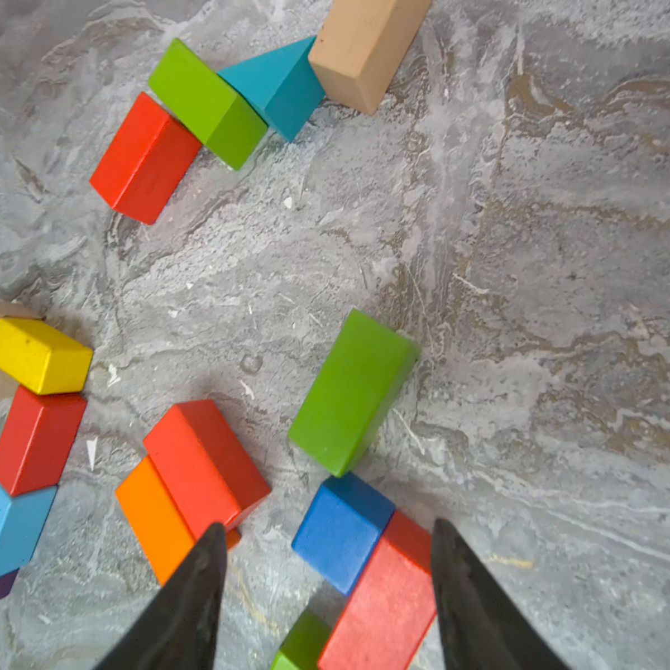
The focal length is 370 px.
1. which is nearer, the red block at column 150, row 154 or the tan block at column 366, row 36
The tan block, by the look of it.
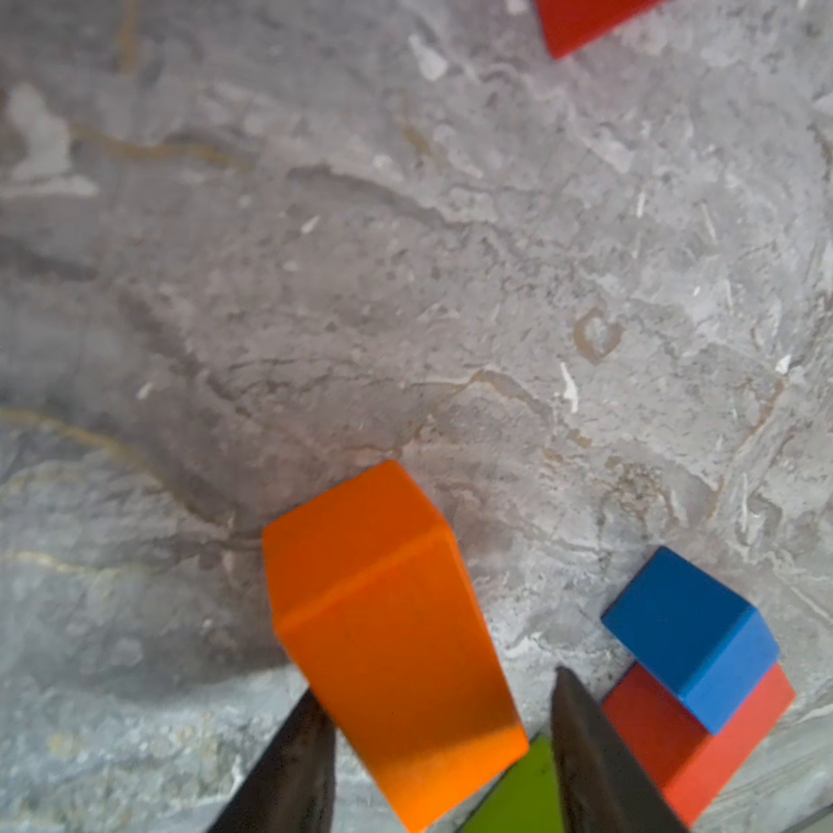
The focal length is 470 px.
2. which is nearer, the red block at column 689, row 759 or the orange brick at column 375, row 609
The orange brick, by the look of it.
